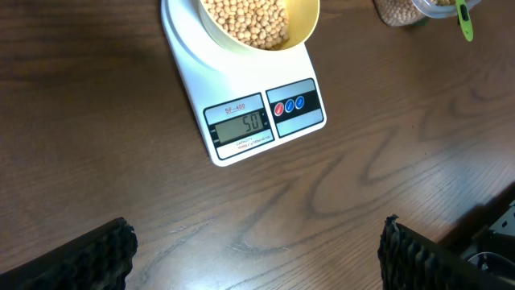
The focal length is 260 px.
For alignment with the pale yellow bowl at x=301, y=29, would you move the gripper left or right? -> Right.
How far must I push the gripper forward so the fingertips line up with the pale yellow bowl? Measure in centimeters. No need to be exact. -> Approximately 21 centimeters.
Need the vertical delta between the gripper's pointing axis and the pale yellow bowl in tool coordinates. Measure in centimeters. No need to be exact. -> Up: 6 centimeters.
Estimate the camera's range to the scale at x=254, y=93. Measure in centimeters. No need to be exact. -> Approximately 29 centimeters.
